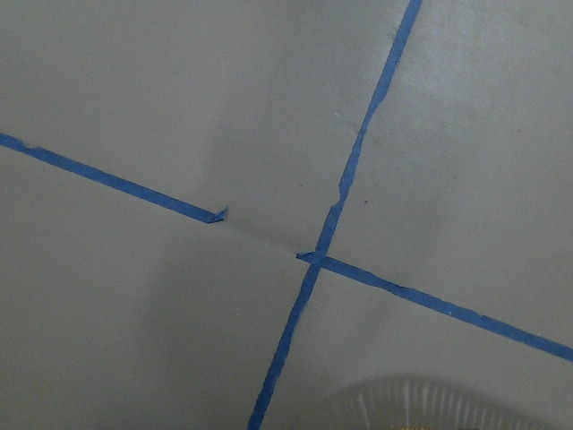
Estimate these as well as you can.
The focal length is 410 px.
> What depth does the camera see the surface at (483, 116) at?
Roughly 13.3in from the viewpoint.
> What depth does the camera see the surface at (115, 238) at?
Roughly 13.5in from the viewpoint.
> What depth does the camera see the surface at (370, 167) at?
Roughly 13.3in from the viewpoint.
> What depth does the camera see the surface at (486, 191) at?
Roughly 13.1in from the viewpoint.
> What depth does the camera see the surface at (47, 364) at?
Roughly 13.3in from the viewpoint.
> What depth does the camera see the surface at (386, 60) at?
Roughly 13.6in from the viewpoint.
